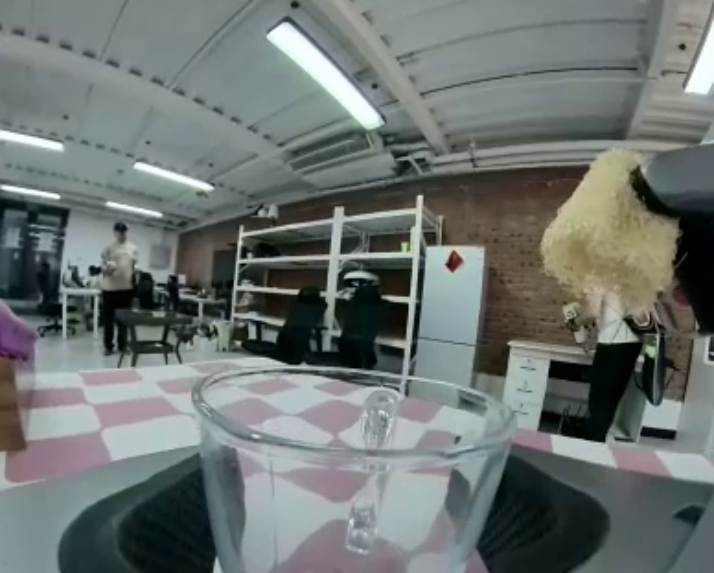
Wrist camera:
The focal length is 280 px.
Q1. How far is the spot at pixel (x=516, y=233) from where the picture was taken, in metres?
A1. 2.67

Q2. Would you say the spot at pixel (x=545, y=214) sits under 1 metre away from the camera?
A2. no

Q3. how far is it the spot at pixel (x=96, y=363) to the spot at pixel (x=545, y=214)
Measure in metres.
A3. 4.99

